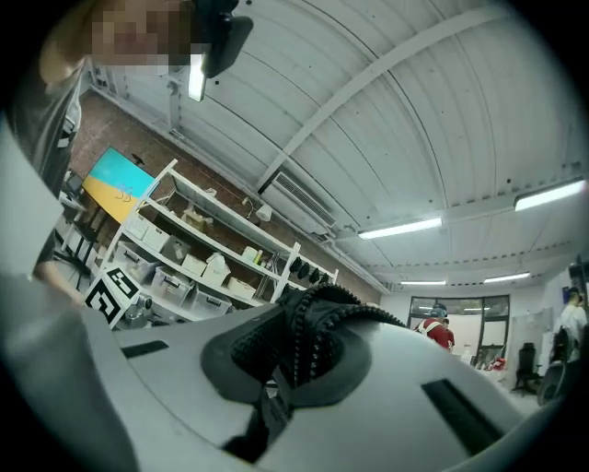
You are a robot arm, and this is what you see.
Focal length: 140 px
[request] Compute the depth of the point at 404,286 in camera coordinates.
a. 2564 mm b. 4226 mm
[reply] b
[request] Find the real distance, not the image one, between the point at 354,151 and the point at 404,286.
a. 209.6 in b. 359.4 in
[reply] a
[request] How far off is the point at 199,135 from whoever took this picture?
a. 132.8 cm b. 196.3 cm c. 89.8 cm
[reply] b
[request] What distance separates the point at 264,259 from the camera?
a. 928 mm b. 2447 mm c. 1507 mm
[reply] b
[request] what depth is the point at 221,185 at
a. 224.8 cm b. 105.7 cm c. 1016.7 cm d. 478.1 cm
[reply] a
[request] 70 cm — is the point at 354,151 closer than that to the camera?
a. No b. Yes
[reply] a
